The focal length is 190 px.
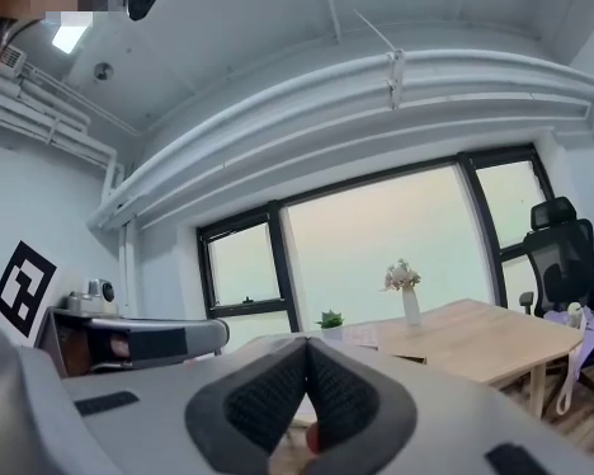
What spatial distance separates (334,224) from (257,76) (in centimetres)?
162.1

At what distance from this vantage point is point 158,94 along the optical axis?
1.678m

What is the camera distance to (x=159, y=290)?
1741mm

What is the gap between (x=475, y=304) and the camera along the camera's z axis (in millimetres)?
755

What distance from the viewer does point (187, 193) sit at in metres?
1.720

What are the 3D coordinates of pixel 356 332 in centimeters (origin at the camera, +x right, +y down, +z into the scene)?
(31.5, 51.0, 93.5)

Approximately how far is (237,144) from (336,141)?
705 mm

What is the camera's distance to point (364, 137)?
4.137 feet

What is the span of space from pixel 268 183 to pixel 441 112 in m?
1.438

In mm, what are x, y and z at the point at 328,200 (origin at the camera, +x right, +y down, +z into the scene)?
(272, -331, 1655)

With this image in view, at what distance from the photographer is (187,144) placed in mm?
1075

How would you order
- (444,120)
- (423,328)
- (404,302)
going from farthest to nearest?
(444,120), (404,302), (423,328)

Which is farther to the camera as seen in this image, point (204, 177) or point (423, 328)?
point (204, 177)

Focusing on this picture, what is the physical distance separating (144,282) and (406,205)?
110.62 inches

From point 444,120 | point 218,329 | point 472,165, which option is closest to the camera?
point 218,329

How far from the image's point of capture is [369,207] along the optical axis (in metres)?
1.524

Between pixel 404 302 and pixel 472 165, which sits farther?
pixel 472 165

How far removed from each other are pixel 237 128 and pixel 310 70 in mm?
1004

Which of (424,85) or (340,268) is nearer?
(424,85)

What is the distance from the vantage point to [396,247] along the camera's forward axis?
4.627 feet

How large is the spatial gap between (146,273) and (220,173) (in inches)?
57.00

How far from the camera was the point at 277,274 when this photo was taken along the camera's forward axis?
1601 mm

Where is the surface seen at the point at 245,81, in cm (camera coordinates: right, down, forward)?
(-52.2, -153.5, 158.2)
